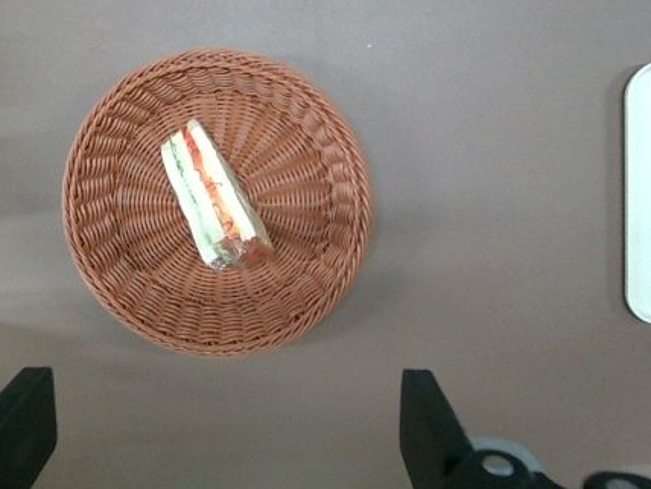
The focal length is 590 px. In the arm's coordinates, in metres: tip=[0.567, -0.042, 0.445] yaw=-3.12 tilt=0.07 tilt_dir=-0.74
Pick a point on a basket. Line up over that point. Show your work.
Basket: at (291, 147)
Where the gripper would land: (284, 190)
Gap right in the image ≈ 0.007 m
Gap up in the image ≈ 0.044 m
Image right, in the arm's axes = (cos(yaw), sin(yaw)) = (cos(-3.12), sin(-3.12)) = (-1.000, -0.022)
Image up, in the arm's axes = (-sin(yaw), cos(yaw)) = (0.022, -1.000)
Move = gap right × image right + gap up × image up = 0.007 × (-1.000, -0.022) + 0.044 × (0.022, -1.000) = (-0.006, -0.044) m
New position = tip + move = (0.567, -0.042) + (-0.006, -0.044) = (0.561, -0.086) m
Distance to move = √((-0.006)² + (-0.044)²) = 0.044 m
Already lined up (within 0.02 m)? 0.044 ≥ 0.02, so no
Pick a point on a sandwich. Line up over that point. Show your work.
Sandwich: at (230, 233)
Where the gripper would land: (284, 190)
Gap right in the image ≈ -0.040 m
Gap up in the image ≈ -0.022 m
Image right, in the arm's axes = (cos(yaw), sin(yaw)) = (cos(-3.12), sin(-3.12)) = (-1.000, -0.022)
Image up, in the arm's axes = (-sin(yaw), cos(yaw)) = (0.022, -1.000)
Move = gap right × image right + gap up × image up = -0.040 × (-1.000, -0.022) + (-0.022) × (0.022, -1.000) = (0.040, 0.023) m
New position = tip + move = (0.567, -0.042) + (0.040, 0.023) = (0.607, -0.019) m
Distance to move = √(0.040² + 0.023²) = 0.046 m
Already lined up (within 0.02 m)? 0.046 ≥ 0.02, so no
